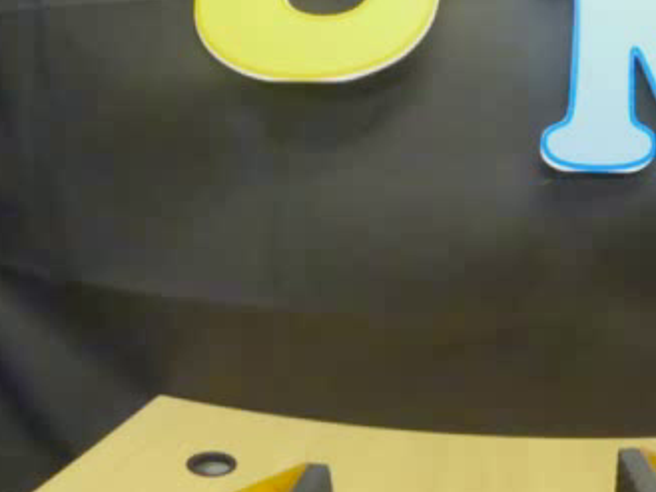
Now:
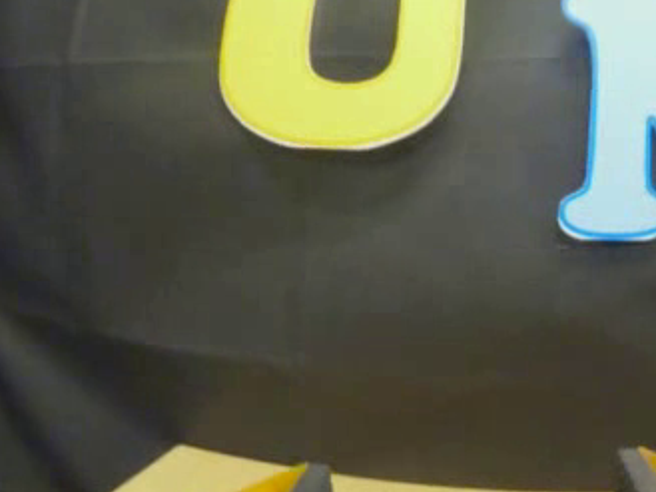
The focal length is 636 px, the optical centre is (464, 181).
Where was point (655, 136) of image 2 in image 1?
[638, 67]
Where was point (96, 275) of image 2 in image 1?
[73, 222]
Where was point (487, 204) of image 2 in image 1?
[468, 135]
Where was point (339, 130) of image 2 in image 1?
[317, 62]
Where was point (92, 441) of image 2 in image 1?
[73, 394]
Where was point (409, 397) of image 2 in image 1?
[392, 337]
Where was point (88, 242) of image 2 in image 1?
[64, 187]
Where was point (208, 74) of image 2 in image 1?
[183, 12]
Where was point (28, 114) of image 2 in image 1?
[3, 61]
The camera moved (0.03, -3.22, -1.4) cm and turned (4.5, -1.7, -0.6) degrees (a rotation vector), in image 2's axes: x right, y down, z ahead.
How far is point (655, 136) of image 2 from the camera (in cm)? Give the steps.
Match in image 1: (638, 67)
Lens distortion: too large to triangulate
Estimated depth ≈ 76.4 cm
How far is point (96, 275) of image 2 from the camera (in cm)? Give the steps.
Match in image 1: (73, 222)
Lens distortion: too large to triangulate
Estimated depth ≈ 76.6 cm
